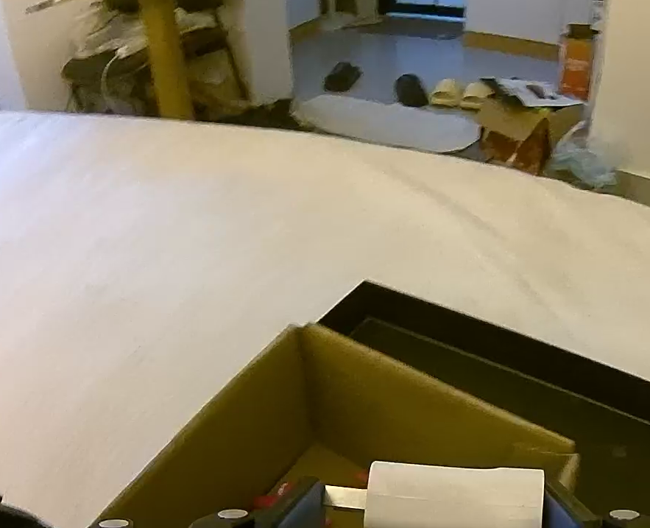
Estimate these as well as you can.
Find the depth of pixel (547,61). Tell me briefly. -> Approximately 85.0 in.
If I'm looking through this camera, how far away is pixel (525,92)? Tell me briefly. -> About 54.2 in.
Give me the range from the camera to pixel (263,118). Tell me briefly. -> Roughly 69.2 in from the viewpoint.
